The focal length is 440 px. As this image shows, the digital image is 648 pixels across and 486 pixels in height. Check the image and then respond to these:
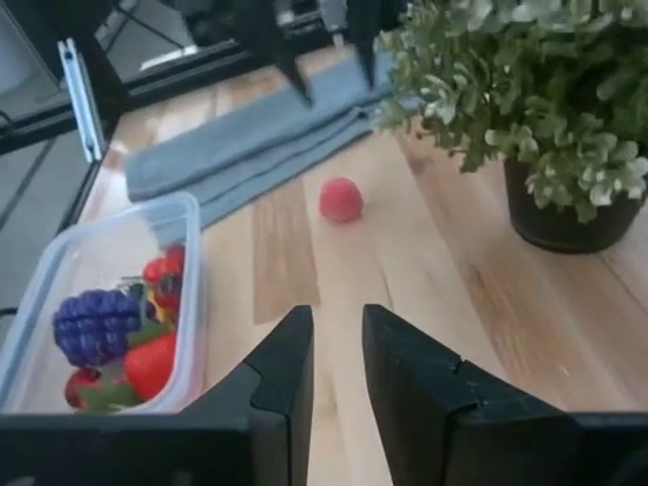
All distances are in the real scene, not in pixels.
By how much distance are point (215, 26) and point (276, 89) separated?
0.221 m

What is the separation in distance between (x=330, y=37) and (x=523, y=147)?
0.465 metres

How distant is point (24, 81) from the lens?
3.418 meters

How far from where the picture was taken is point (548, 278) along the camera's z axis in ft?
0.848

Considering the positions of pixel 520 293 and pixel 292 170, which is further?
pixel 292 170

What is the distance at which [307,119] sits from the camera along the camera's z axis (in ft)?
1.428

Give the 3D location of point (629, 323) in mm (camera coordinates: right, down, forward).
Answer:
(154, 41, 230)

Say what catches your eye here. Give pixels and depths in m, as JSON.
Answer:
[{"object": "lone berry", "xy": [340, 201], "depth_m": 0.319}, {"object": "grey cloth", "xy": [253, 150], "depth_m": 0.422}, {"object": "tupperware", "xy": [78, 265], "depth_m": 0.316}, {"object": "plant", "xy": [551, 93], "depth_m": 0.168}]

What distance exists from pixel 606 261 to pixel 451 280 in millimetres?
85

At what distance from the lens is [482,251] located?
0.282 m

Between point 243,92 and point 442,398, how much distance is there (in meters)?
0.528

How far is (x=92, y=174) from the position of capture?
48.7 centimetres

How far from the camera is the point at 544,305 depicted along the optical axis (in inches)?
9.75

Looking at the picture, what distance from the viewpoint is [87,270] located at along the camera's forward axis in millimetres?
321

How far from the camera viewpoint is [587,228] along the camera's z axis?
25.0cm

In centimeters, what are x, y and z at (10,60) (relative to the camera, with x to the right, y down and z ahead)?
(-249.1, -145.2, 330.8)

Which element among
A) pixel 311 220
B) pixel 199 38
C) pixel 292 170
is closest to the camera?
pixel 199 38

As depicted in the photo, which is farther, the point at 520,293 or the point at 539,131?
the point at 520,293
